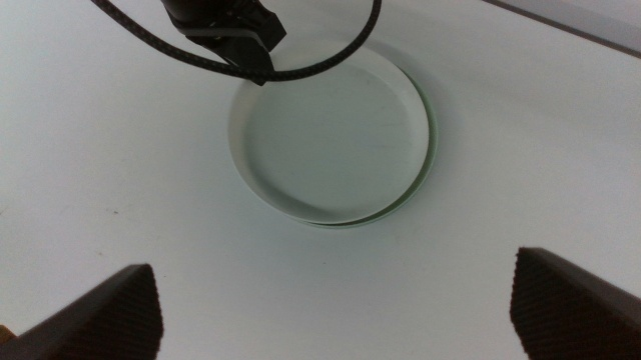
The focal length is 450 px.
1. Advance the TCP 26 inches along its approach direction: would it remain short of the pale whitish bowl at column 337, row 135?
No.
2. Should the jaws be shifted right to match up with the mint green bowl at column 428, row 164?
Yes.
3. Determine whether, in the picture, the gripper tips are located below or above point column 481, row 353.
Above.
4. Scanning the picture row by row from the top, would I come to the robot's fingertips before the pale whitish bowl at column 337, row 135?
No.
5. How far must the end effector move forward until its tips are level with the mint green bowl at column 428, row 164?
Roughly 11.8 inches.
